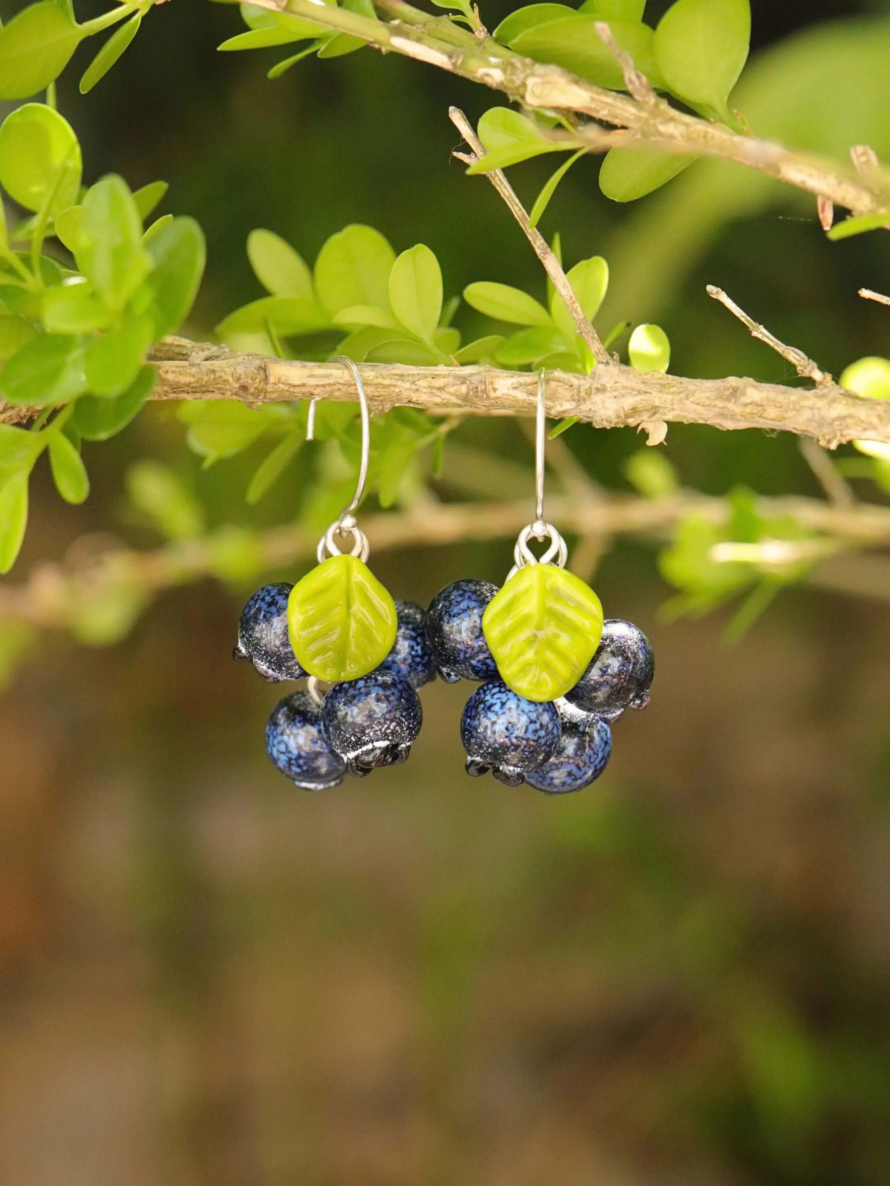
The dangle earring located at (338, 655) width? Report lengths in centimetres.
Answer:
1.8
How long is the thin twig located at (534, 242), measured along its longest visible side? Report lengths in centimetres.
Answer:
2.7
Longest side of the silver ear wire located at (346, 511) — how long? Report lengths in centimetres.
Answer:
1.8
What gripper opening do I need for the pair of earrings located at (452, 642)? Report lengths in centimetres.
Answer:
3.8
